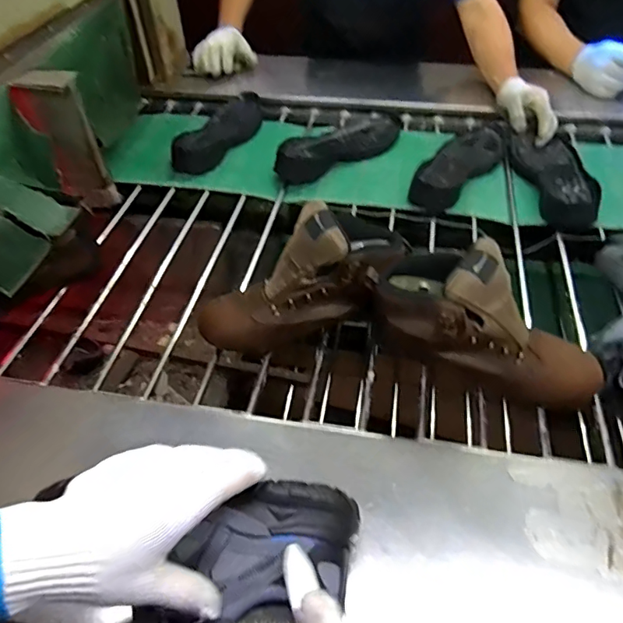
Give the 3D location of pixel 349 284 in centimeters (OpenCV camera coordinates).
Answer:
(4.8, -3.4, 62.4)

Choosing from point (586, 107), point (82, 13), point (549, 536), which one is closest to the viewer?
point (549, 536)

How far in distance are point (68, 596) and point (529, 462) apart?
44.4 centimetres

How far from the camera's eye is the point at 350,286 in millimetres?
627

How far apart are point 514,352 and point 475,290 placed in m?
0.092

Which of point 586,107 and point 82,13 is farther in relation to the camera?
point 586,107

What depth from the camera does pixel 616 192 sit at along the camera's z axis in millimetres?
905

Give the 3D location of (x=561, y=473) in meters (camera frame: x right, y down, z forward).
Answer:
(0.265, 0.171, 0.520)

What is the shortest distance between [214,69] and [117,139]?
30.4 centimetres

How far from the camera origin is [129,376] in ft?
3.018

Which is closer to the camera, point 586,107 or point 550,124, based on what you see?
point 550,124

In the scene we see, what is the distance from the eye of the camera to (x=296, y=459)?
54.2 cm

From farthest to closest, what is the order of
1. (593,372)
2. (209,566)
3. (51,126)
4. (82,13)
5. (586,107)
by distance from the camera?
(586,107), (82,13), (51,126), (593,372), (209,566)

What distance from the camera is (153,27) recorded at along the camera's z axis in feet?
3.519

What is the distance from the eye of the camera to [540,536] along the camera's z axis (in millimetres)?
475

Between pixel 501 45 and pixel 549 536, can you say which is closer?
pixel 549 536

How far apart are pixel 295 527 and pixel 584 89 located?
1.152m

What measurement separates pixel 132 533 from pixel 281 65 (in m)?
1.264

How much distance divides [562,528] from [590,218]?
55.4 cm

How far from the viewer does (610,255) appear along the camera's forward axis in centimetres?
69.8

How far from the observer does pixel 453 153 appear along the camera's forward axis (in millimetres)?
979

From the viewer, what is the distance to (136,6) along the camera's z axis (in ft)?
3.353

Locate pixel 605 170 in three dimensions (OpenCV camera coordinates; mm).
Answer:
(574, -276, 959)
